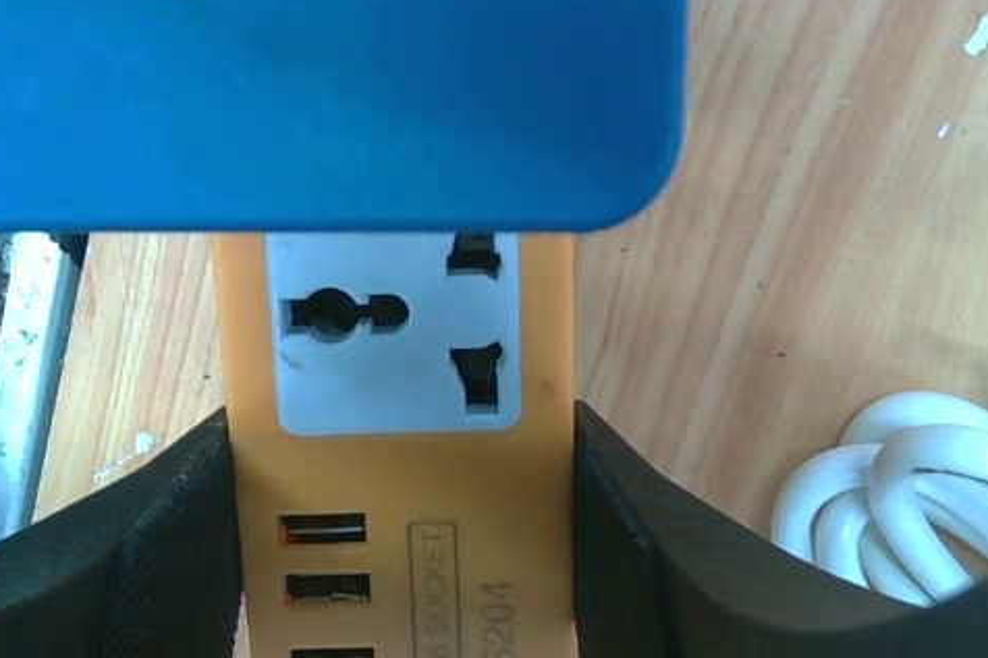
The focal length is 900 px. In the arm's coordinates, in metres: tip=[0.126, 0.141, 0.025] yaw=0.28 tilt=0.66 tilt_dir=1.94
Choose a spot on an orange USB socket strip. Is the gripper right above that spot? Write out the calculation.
Orange USB socket strip: at (397, 331)
Where the gripper would land: (410, 421)
Offset right in the image ≈ 0.002 m
Offset up in the image ≈ 0.021 m
Image right, in the arm's axes = (cos(yaw), sin(yaw)) = (cos(0.28), sin(0.28)) = (0.961, 0.276)
Image up, in the arm's axes = (-sin(yaw), cos(yaw)) = (-0.276, 0.961)
Move = offset right × image right + offset up × image up = 0.002 × (0.961, 0.276) + 0.021 × (-0.276, 0.961) = (-0.004, 0.021) m
Target = tip + move = (0.126, 0.141) + (-0.004, 0.021) = (0.122, 0.162) m
Length of the move = √((-0.004)² + 0.021²) = 0.021 m
Lined up (within 0.02 m)? 0.021 ≥ 0.02, so no
